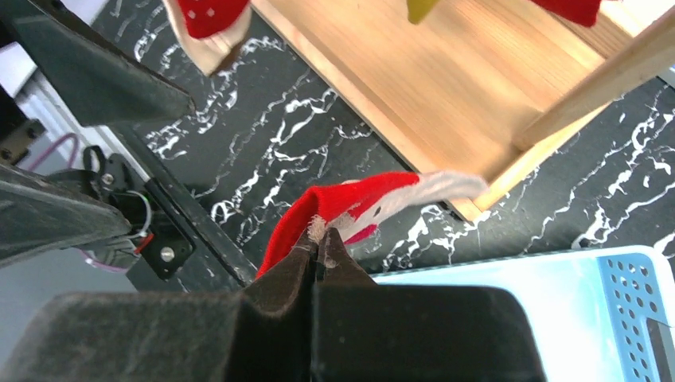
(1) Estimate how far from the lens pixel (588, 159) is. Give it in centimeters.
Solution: 36.1cm
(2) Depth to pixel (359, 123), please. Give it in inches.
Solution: 16.6in
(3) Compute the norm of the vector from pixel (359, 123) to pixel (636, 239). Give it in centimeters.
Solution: 31.7cm
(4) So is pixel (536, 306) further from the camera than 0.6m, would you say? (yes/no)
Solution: no
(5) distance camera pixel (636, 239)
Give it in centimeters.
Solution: 34.8cm
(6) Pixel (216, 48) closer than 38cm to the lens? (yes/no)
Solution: yes
